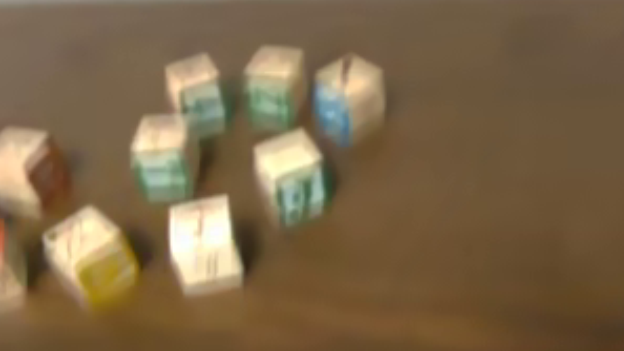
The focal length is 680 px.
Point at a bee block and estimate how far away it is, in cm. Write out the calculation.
Pixel: (87, 249)
Edge pixels: (65, 220), (119, 295)
Size in pixels = sqrt((119 - 65)^2 + (295 - 220)^2) = 92 px
True size: about 4.5 cm
Depth = focal length * true size / size in pixels = 680 * 4.5 / 92 = 33.3 cm
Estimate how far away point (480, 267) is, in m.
0.334
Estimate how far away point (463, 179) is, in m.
0.375
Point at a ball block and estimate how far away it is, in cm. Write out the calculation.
Pixel: (274, 72)
Edge pixels: (246, 88), (303, 88)
Size in pixels = 303 - 246 = 57 px
True size: about 3.4 cm
Depth = focal length * true size / size in pixels = 680 * 3.4 / 57 = 40.6 cm
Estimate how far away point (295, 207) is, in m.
0.361
